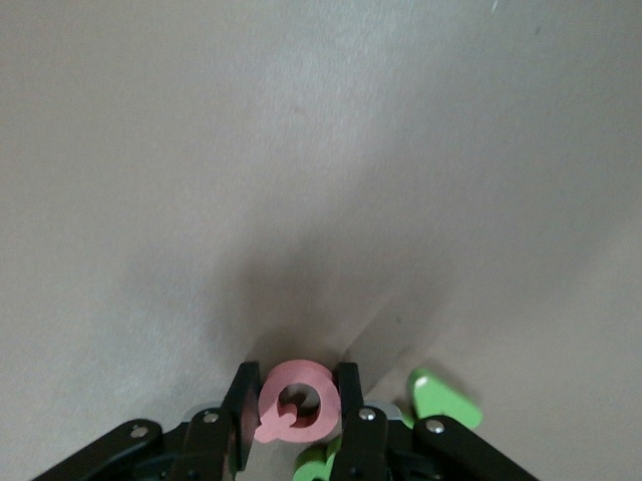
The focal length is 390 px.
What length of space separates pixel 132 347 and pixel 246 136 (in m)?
0.096

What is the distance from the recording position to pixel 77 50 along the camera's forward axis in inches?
5.59

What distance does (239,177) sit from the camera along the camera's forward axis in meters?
0.149

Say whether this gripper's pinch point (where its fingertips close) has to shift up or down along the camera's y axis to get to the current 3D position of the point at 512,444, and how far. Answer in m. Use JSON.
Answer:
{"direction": "down", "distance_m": 0.028}

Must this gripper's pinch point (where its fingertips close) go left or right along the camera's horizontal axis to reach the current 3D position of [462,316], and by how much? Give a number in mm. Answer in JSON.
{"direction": "right", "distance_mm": 68}

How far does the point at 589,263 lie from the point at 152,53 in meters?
0.188

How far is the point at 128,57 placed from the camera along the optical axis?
0.467ft

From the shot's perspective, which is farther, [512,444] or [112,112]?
[512,444]

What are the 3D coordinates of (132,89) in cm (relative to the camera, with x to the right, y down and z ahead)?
(-7.1, -5.7, 14.4)

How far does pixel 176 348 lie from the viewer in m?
0.158

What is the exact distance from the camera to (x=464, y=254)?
15.4cm

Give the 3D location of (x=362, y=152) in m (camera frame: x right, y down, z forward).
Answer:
(0.015, -0.034, 0.148)

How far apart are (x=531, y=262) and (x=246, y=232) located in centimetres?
11.4

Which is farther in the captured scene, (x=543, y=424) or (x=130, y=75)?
(x=543, y=424)

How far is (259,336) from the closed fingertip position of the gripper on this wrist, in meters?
0.027

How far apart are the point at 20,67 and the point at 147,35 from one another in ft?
0.160

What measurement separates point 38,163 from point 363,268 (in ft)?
0.431

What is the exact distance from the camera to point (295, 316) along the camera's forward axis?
15.6 cm

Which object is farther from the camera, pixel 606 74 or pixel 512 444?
pixel 512 444

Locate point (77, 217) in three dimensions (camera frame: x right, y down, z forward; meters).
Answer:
(-0.095, -0.009, 0.150)

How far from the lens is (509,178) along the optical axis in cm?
15.1

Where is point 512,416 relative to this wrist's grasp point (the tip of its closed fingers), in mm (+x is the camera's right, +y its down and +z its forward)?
(91, 15, 0)

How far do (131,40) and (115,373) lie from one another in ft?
0.428

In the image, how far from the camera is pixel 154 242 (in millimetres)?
151

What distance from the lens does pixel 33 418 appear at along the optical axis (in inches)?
6.33
